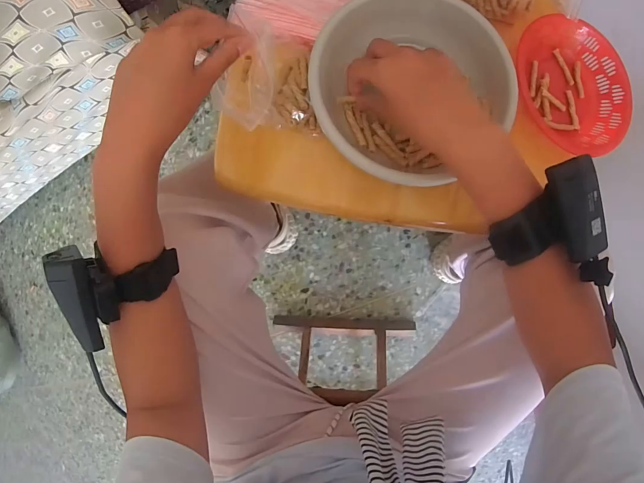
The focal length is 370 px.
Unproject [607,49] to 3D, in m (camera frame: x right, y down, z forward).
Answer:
(0.342, -0.216, 0.298)

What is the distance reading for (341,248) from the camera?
82.6 centimetres

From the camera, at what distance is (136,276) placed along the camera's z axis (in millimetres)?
228

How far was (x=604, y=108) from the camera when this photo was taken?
329 millimetres

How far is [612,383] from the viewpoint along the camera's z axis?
7.54 inches

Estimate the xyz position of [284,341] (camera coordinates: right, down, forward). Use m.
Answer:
(-0.089, 0.241, 0.865)

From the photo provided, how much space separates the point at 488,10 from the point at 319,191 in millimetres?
278

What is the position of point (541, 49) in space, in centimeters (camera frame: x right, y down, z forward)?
(25.5, -21.4, 33.0)

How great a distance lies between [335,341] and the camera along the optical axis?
0.846 meters

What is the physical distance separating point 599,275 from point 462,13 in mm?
265

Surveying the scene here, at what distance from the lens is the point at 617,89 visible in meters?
0.307

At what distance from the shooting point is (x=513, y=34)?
1.129 feet

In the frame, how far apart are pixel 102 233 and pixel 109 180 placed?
0.038 meters

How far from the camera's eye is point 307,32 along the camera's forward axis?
0.334 m

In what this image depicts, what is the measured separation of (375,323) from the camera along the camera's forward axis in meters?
0.807
